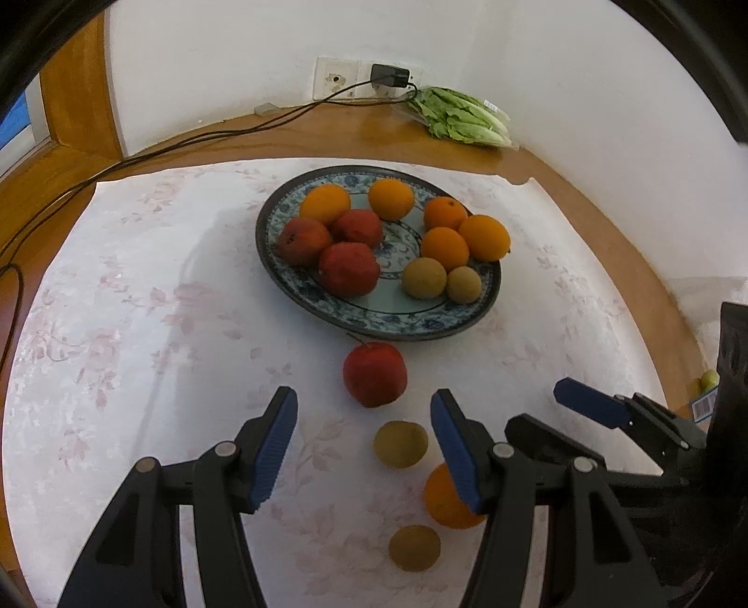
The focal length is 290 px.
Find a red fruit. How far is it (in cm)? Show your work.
Pixel: (375, 374)
Edges: (365, 343), (384, 404)
Size in pixels = √((384 − 365)² + (404 − 343)²) = 64 px
Physical size ≈ 2.9 cm
Depth = focal length × physical size / size in pixels = 290 × 2.9 / 64 = 13.1 cm
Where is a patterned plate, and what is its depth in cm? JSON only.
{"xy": [388, 313], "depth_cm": 16.8}
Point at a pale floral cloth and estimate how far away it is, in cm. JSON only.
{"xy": [159, 336], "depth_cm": 13.9}
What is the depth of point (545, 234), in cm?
26.9
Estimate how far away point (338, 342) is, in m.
0.160
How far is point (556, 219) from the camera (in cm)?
29.4
